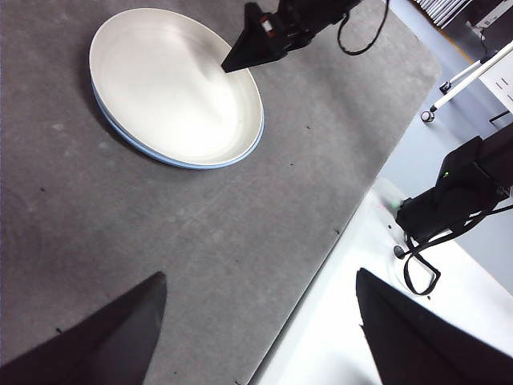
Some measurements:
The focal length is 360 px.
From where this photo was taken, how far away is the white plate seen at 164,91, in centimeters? 42.9 centimeters.
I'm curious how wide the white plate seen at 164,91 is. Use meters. 0.209 meters.
